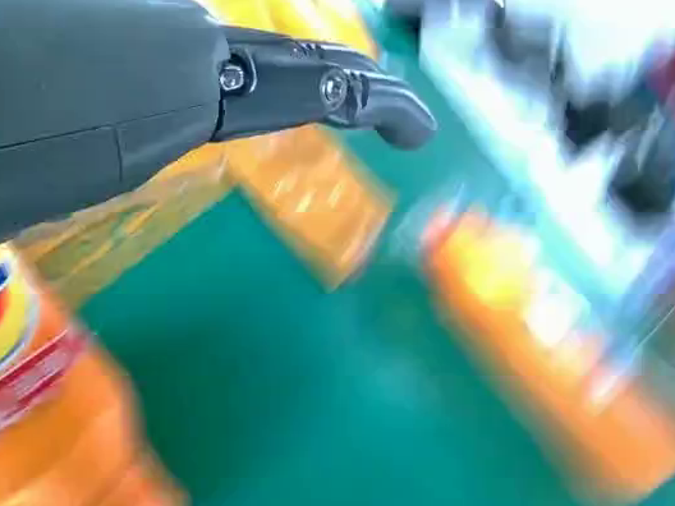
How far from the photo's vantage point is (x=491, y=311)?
16.05 inches

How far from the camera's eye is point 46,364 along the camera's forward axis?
0.187 meters

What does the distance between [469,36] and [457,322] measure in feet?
1.975

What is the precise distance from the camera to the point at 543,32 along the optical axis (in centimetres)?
99.9

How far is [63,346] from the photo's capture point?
0.195m

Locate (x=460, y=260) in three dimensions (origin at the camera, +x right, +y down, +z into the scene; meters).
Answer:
(0.091, 0.005, 0.418)

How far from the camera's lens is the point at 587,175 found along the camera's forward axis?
80.4 cm

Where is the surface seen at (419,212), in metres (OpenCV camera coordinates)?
(0.073, -0.036, 0.506)

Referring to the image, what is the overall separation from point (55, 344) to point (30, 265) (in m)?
0.067

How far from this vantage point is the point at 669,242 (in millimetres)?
911

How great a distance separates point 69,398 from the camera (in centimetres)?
18.6

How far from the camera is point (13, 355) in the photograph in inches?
7.11

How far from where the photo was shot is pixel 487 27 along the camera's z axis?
3.070 ft

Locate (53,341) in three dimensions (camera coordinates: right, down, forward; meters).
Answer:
(-0.105, 0.033, 0.193)
